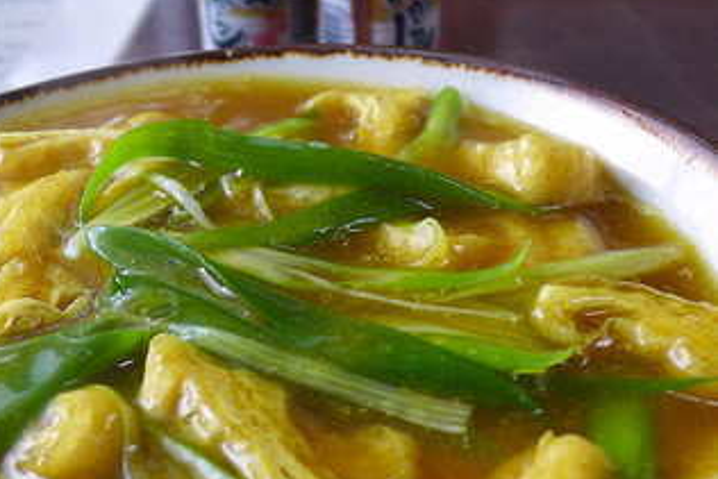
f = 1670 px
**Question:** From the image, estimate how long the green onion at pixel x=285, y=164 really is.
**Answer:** About 9.6 centimeters.

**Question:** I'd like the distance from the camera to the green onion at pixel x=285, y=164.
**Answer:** About 37.4 centimeters.

